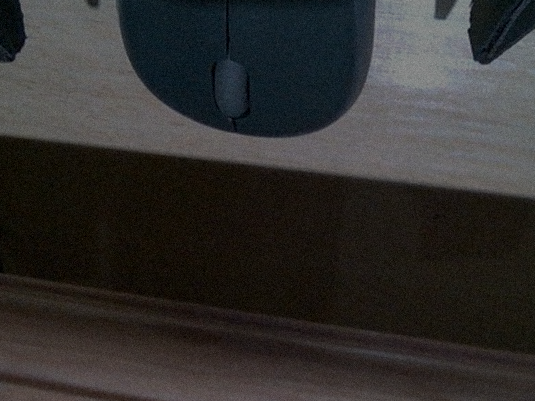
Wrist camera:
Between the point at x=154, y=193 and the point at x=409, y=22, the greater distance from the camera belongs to the point at x=154, y=193.
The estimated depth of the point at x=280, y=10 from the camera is 103 millimeters.
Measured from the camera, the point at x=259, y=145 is 158 millimeters away.
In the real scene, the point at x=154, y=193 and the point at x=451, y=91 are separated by 95 millimeters, point to point.
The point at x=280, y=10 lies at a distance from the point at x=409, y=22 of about 43 millimeters.
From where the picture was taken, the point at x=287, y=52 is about 110 millimeters away.
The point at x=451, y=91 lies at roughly 138 millimeters from the camera.
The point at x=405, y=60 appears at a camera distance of 136 millimeters.
